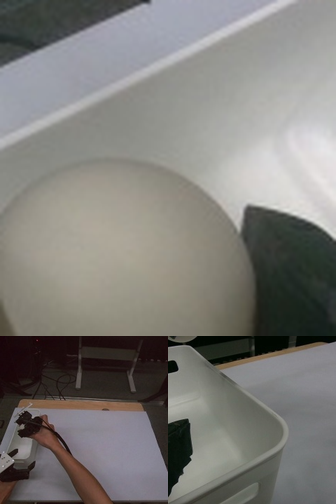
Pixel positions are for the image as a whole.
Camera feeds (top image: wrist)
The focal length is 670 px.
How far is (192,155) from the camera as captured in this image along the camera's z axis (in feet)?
0.86

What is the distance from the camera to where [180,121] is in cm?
22.9

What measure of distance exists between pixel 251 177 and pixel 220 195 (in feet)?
0.05

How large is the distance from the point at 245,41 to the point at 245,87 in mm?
31

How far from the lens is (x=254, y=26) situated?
0.21 metres

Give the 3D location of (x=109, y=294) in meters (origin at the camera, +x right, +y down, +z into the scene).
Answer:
(-0.007, 0.015, 0.080)

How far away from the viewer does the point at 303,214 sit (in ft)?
0.93

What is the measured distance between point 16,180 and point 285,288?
0.396 ft

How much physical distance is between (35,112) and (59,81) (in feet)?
0.07

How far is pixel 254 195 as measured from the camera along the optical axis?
0.28m

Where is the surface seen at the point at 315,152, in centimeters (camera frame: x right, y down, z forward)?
(5.9, -0.6, 29.5)

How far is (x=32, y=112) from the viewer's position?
29.2 centimetres

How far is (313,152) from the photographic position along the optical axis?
0.29 meters

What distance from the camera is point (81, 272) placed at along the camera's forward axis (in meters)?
0.08
